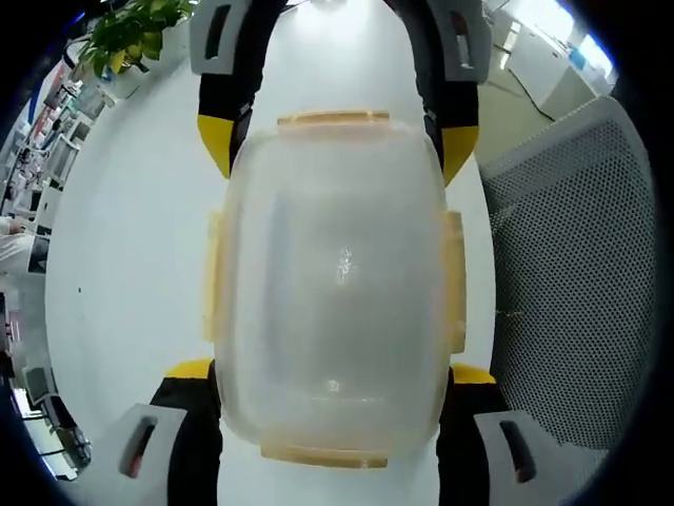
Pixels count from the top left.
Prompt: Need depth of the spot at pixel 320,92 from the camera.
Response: 19.4 cm.

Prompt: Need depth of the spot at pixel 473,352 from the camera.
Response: 14.1 cm.

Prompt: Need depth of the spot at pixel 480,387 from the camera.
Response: 6.5 cm.

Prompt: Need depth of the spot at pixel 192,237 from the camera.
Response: 17.8 cm.

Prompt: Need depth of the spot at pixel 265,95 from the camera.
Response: 20.2 cm.

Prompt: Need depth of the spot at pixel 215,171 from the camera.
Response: 18.8 cm.

